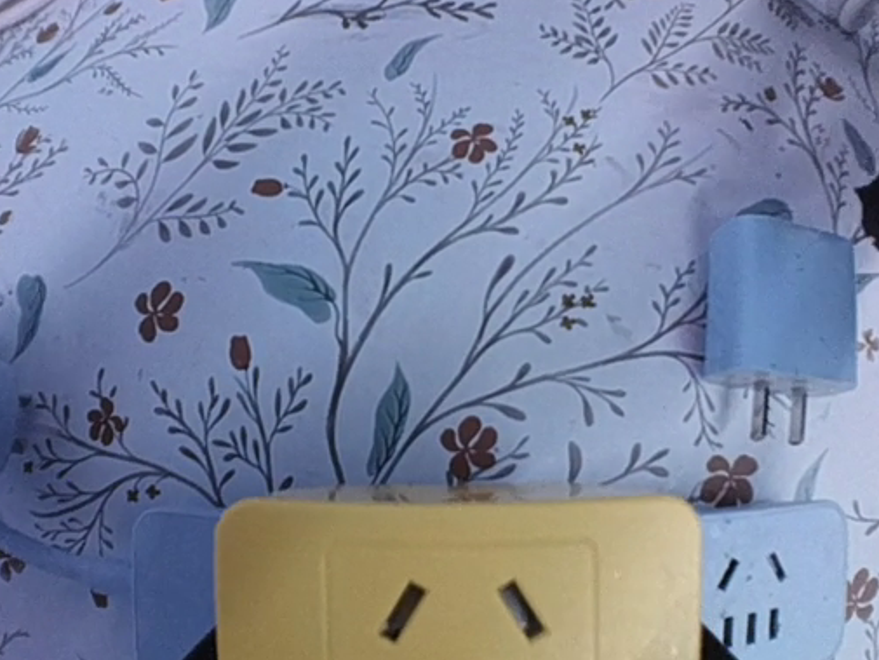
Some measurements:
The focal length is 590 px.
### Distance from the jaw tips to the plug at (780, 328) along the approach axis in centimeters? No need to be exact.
about 6 centimetres

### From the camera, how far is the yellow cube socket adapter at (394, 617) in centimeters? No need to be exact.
about 6 centimetres

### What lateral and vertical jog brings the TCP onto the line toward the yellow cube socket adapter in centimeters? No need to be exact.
left 1 centimetre / up 3 centimetres

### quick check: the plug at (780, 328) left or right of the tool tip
right

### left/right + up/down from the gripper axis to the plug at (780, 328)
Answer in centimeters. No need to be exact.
right 8 centimetres and up 3 centimetres

